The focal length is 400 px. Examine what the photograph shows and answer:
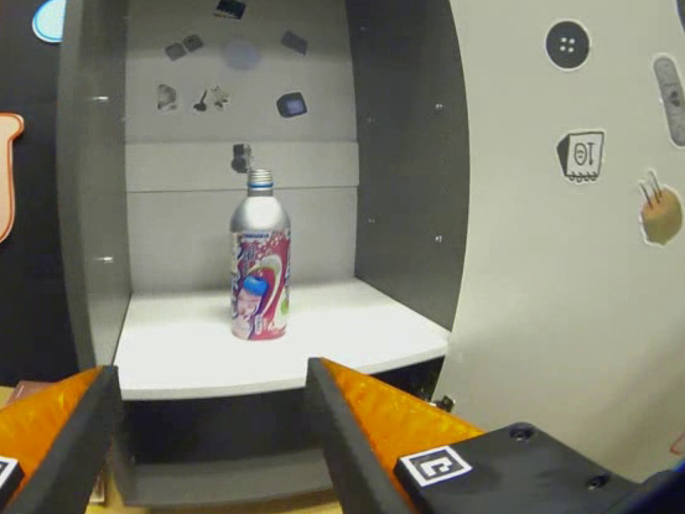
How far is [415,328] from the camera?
470 millimetres

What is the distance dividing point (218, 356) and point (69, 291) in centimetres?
18.6

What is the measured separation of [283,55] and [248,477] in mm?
685

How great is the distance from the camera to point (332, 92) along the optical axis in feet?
1.919

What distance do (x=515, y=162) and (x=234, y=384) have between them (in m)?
0.331

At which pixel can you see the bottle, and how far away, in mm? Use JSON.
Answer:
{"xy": [260, 260], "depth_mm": 391}

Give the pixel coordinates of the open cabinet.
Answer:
[94, 148]

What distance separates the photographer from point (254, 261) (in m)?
0.390

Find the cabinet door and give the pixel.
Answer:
(596, 148)

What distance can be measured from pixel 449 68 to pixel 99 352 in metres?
0.465

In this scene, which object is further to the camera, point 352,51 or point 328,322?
point 352,51

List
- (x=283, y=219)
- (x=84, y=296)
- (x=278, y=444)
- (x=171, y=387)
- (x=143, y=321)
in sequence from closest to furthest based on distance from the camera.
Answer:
(x=84, y=296) → (x=171, y=387) → (x=283, y=219) → (x=143, y=321) → (x=278, y=444)

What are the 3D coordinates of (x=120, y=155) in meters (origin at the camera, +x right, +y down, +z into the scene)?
(-0.280, -0.145, 0.431)

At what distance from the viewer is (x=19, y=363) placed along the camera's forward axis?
64.1cm

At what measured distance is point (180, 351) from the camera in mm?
380

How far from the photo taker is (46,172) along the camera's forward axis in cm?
56.1

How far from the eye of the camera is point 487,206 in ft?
1.217

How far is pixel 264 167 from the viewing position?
1.851 ft

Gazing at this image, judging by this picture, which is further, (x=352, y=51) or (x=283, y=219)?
(x=352, y=51)

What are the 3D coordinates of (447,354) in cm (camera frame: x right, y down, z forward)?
(12.4, 12.5, 42.5)
